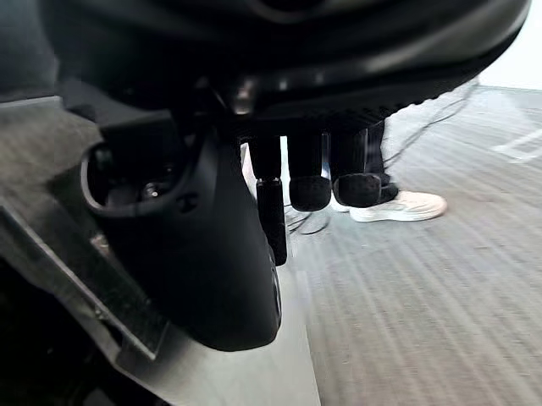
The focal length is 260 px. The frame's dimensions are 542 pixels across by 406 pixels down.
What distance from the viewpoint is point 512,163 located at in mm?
836

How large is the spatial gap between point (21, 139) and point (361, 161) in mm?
203

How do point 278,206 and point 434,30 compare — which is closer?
point 434,30

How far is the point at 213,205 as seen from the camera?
0.178 feet

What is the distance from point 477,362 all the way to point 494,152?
2.654 ft

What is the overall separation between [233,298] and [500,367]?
0.589 meters

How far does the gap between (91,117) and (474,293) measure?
708 mm

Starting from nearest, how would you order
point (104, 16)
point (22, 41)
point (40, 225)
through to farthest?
point (104, 16), point (22, 41), point (40, 225)

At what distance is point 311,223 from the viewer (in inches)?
39.59

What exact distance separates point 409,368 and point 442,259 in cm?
29.3

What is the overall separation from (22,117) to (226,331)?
0.188 meters

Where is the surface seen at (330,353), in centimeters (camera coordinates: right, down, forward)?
(12.2, 32.3, 56.0)

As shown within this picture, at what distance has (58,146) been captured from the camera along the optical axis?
16.7 centimetres

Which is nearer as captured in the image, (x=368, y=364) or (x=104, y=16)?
(x=104, y=16)

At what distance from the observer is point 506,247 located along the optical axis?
603mm

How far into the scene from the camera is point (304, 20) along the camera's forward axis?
0.041 metres

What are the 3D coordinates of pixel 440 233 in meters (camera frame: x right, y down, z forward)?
(0.464, 0.076, 0.713)

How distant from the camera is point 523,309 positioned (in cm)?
48.0

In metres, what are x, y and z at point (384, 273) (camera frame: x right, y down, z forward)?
(0.290, 0.178, 0.680)

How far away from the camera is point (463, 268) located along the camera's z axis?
60.3 centimetres

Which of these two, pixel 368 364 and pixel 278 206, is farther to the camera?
pixel 368 364

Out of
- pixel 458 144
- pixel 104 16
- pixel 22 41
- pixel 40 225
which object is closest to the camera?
pixel 104 16

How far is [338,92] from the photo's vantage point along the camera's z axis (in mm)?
54
